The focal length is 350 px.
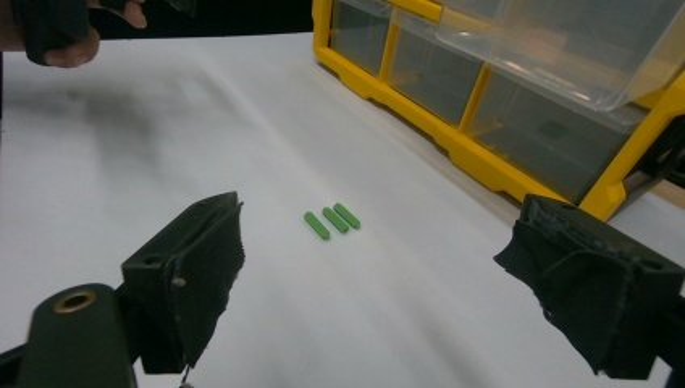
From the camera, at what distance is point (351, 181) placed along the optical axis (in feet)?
0.967

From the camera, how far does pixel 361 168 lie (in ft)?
1.018

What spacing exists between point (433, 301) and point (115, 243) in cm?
20.1

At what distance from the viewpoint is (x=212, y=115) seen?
13.72 inches

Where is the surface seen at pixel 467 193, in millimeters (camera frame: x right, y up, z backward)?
(110, 1, -303)

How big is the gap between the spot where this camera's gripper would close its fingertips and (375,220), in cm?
15.1

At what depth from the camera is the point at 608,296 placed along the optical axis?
68mm

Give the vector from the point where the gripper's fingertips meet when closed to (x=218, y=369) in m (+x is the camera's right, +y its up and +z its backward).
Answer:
(-0.068, -0.077, -0.057)

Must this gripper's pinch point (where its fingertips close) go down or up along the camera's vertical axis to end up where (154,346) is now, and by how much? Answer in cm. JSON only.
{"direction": "down", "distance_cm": 2.2}

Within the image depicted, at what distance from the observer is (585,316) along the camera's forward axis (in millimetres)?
73

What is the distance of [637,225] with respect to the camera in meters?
0.296

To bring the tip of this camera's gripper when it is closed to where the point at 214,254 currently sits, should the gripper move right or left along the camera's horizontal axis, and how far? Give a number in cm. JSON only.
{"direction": "left", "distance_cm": 3.8}

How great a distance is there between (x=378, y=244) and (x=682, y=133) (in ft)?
0.764

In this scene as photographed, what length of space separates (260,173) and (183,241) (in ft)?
0.724

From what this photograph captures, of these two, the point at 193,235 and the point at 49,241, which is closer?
the point at 193,235

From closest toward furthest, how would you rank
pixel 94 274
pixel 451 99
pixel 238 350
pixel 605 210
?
1. pixel 238 350
2. pixel 94 274
3. pixel 605 210
4. pixel 451 99

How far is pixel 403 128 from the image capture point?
14.82 inches

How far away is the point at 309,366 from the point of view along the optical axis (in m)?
0.176

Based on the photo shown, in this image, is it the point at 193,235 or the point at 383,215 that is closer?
the point at 193,235

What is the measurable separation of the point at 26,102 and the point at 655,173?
0.542 meters

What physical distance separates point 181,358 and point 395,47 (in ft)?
1.212

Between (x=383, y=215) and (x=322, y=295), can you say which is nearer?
(x=322, y=295)

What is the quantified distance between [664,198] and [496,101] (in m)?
0.202

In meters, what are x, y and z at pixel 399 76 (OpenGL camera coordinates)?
(0.064, 0.128, -0.381)

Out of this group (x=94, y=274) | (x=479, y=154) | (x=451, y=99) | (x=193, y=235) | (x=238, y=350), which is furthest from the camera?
(x=451, y=99)

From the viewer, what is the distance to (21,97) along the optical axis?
0.329 metres

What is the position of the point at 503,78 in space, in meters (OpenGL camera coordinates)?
(0.131, 0.093, -0.281)
